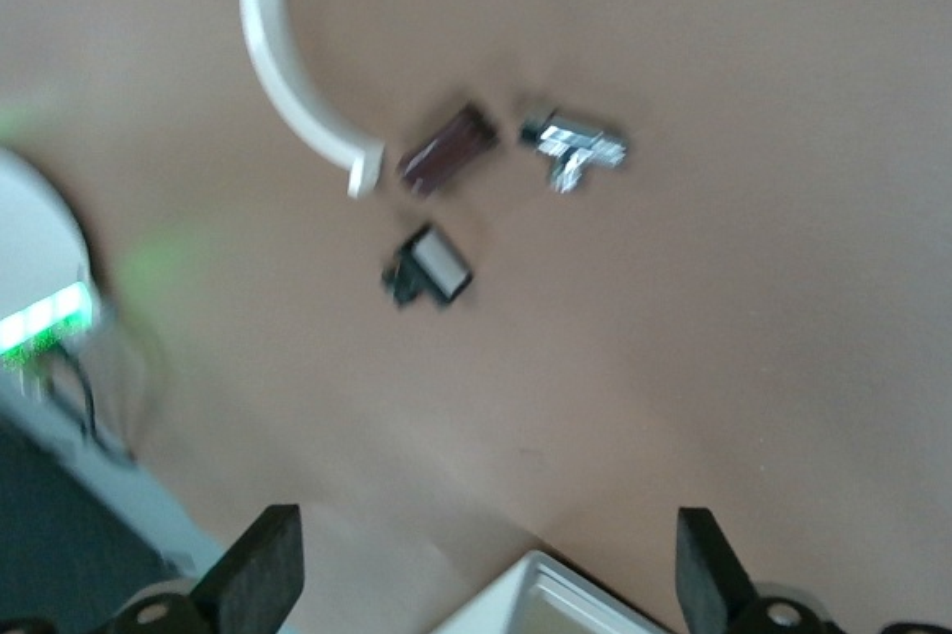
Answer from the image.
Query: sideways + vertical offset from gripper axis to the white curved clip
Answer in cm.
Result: Left 9.9 cm, up 13.5 cm.
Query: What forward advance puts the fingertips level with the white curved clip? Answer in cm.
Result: 24.5 cm.
